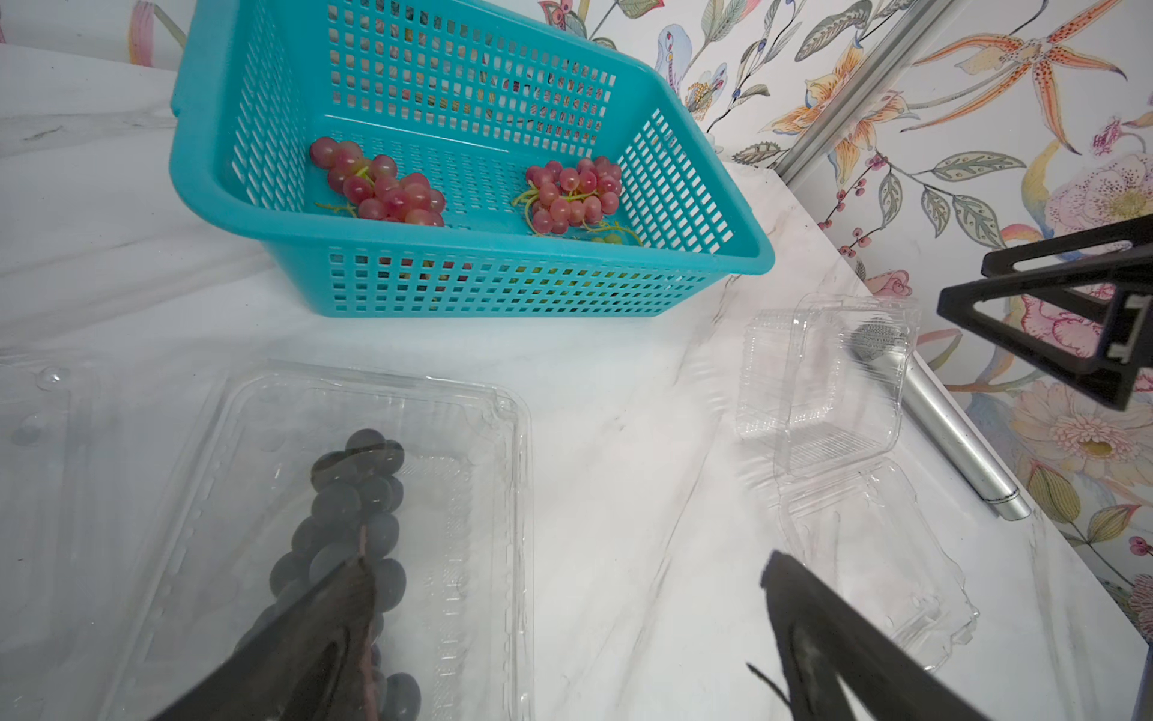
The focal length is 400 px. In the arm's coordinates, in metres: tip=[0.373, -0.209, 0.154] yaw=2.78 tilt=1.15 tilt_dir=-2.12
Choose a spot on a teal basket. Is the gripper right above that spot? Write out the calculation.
Teal basket: pixel (454, 86)
Spot straight below the gripper: (461, 628)
Gap right in the picture: about -0.077 m
Gap up in the picture: about 0.370 m
Picture right, in the arm's axes = (cos(yaw), sin(yaw)) = (cos(2.78), sin(2.78)) = (-0.935, 0.354)
Picture up, in the arm's axes = (-sin(yaw), cos(yaw)) = (-0.354, -0.935)
Move = gap right * picture right + gap up * picture up = -0.077 * (-0.935, 0.354) + 0.370 * (-0.354, -0.935) = (-0.059, -0.373) m
Target = tip + move = (0.373, -0.209) + (-0.059, -0.373) = (0.314, -0.582) m
Distance to move = sqrt((-0.059)^2 + (-0.373)^2) = 0.378 m
Lined up (within 0.02 m)? 0.378 >= 0.02, so no
